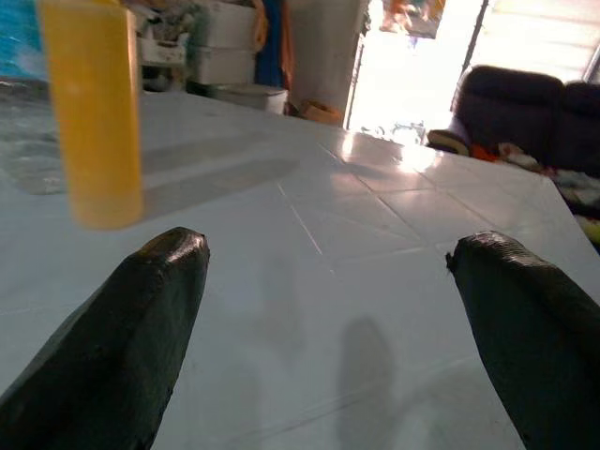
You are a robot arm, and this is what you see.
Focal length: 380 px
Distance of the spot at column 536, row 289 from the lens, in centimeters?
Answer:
7.1cm
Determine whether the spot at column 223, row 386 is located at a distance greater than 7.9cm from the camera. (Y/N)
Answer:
Y
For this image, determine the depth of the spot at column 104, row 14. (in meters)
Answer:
0.202m
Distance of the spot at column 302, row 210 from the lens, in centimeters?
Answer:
34.6cm
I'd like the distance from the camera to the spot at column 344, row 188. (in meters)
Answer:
0.419m
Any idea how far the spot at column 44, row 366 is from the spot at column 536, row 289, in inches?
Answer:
3.3in
